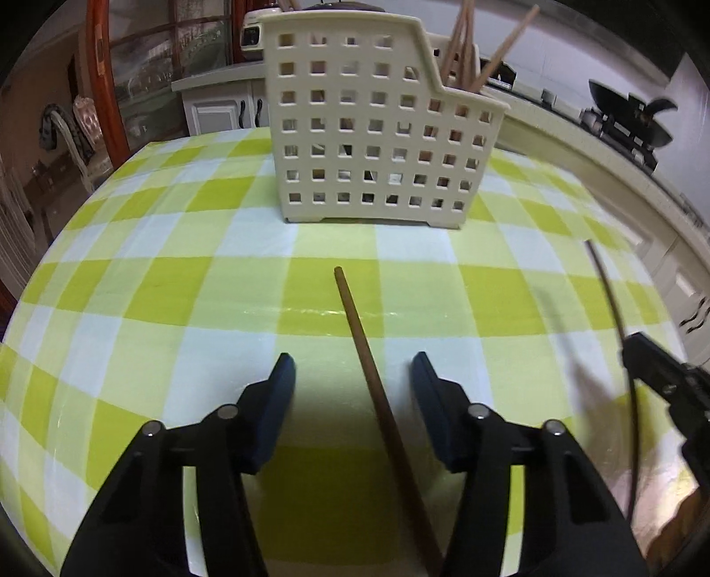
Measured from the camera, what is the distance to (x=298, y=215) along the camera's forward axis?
19.1 centimetres

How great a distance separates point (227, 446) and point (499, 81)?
77.5 cm

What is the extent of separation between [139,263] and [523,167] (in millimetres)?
483

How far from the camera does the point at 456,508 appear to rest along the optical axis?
0.290 feet

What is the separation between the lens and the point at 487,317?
0.155 meters

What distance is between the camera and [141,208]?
8.48 inches

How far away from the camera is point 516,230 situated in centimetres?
21.6

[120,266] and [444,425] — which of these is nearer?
[444,425]

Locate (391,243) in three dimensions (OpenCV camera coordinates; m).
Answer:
(0.026, -0.034, 0.190)

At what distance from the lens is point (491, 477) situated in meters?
0.049

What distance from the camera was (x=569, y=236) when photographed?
22.5cm

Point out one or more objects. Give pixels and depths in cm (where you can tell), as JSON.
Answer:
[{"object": "brown chopstick", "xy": [355, 320], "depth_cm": 14.8}, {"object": "cream perforated utensil basket", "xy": [368, 133], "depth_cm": 14.3}, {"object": "chair", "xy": [76, 133]}]

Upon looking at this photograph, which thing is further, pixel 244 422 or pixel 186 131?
pixel 186 131

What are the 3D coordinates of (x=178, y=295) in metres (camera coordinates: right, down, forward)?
(-0.113, 0.002, 0.151)

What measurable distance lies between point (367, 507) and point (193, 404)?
95mm

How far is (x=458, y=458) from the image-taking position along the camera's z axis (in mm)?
61

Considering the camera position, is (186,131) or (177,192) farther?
(186,131)

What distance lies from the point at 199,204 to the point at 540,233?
1.068 ft
